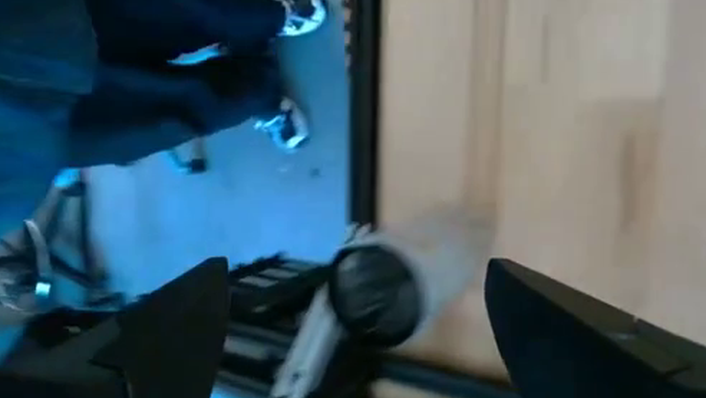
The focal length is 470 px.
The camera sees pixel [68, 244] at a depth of 1.89 metres.
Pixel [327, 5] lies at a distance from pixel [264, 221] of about 0.67 metres.
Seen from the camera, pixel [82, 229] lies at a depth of 1.90 metres.
